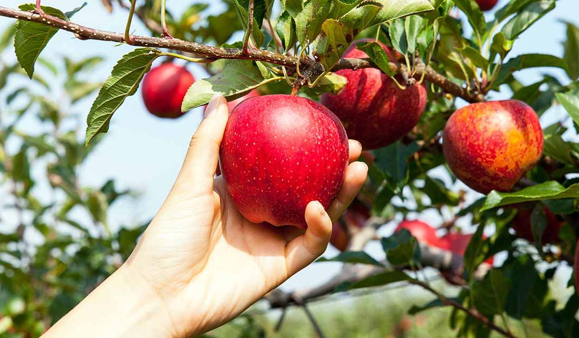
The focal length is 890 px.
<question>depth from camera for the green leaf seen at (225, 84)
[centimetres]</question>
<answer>55.8 centimetres</answer>
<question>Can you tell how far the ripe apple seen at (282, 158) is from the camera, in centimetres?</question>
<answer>52.3 centimetres</answer>
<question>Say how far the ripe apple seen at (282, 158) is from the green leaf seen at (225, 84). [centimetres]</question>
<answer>6.8 centimetres</answer>
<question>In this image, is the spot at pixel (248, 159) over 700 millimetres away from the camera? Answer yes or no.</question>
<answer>No</answer>
